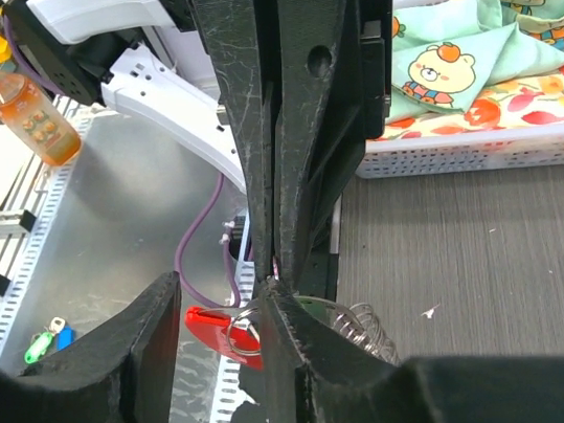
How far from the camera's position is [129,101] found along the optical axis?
449 millimetres

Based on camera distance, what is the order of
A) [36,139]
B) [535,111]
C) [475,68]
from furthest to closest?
[36,139] > [475,68] > [535,111]

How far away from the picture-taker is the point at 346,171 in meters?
0.20

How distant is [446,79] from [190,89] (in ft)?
0.97

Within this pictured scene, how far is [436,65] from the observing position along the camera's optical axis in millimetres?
560

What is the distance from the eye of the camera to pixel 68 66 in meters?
0.42

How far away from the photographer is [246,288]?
1.842ft

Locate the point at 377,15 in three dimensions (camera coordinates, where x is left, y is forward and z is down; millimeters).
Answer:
(-34, 175, -72)

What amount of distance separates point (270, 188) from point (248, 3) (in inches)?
2.35

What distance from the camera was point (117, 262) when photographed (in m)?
0.63

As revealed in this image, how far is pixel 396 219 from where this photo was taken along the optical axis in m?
0.57

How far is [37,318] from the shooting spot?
0.61 m

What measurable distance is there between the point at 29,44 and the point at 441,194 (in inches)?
19.00

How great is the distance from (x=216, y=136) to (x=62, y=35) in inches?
6.63

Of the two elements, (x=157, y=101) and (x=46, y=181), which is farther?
(x=46, y=181)

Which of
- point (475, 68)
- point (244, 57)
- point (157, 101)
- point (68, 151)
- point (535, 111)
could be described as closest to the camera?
point (244, 57)

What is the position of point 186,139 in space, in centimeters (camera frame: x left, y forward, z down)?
(10.0, 46.6, -7.4)

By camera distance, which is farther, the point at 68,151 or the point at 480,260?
the point at 68,151

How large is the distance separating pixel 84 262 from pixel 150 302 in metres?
0.60

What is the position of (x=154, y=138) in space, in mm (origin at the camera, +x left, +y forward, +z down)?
(216, 748, -122)

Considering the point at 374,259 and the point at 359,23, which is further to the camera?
the point at 374,259

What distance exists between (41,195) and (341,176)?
701 mm

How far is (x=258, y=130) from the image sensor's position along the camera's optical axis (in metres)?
0.16
